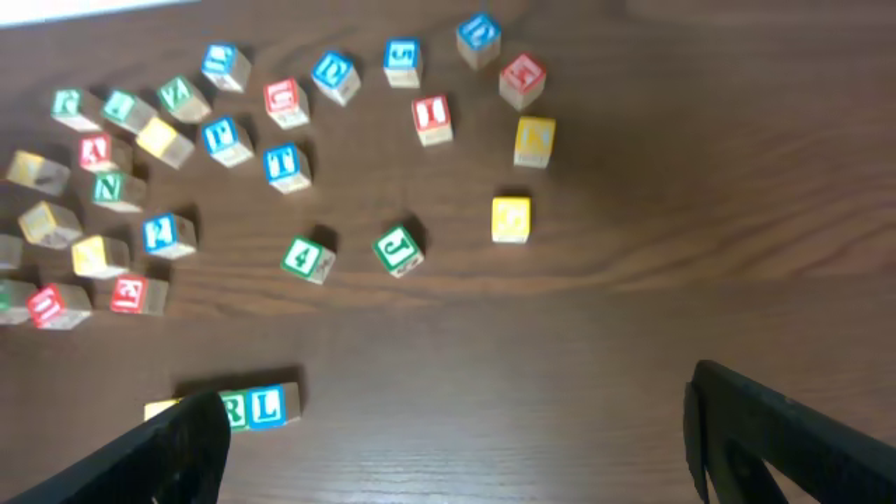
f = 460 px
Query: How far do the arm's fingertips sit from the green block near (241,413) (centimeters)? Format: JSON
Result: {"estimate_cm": 32.6}
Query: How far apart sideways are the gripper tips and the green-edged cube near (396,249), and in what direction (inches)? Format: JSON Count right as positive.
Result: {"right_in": -1.6}
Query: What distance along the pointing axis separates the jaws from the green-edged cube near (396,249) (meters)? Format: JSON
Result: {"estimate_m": 0.270}
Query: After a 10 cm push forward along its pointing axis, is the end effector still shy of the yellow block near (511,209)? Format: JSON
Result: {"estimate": true}
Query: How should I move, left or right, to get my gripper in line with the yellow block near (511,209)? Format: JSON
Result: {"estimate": "right"}
